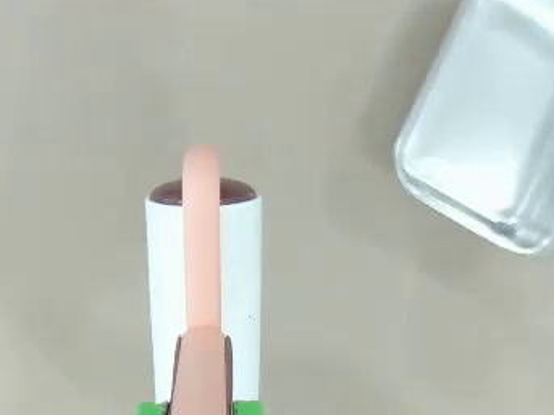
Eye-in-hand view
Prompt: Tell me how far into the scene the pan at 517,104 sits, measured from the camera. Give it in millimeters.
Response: 418 millimeters.

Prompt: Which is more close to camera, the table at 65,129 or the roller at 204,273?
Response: The roller.

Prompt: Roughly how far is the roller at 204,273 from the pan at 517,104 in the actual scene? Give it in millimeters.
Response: 337 millimeters.

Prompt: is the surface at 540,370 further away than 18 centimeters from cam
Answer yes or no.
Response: Yes.

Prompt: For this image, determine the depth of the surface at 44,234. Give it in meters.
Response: 0.450 meters.

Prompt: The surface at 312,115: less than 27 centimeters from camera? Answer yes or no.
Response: No.

